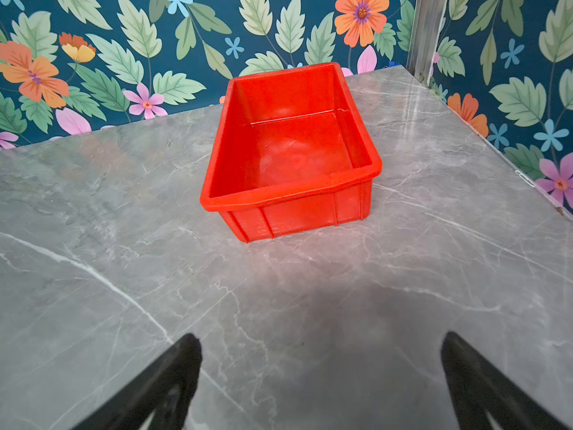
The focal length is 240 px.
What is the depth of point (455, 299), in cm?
16.8
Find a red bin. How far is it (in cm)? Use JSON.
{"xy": [296, 162], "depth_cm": 27.3}
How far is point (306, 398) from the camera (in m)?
0.14
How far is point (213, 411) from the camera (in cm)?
14.3
